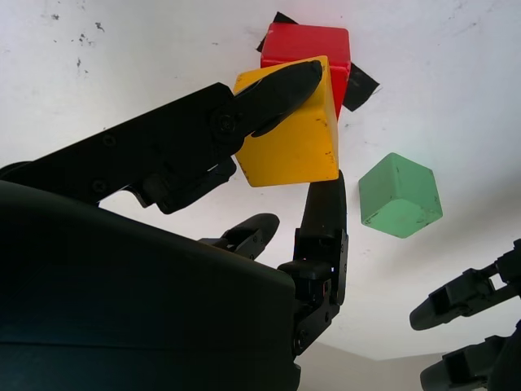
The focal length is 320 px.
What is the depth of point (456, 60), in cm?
20.1
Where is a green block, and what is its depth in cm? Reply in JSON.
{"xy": [398, 195], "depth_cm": 24.2}
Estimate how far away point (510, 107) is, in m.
0.221
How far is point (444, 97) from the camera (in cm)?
22.2
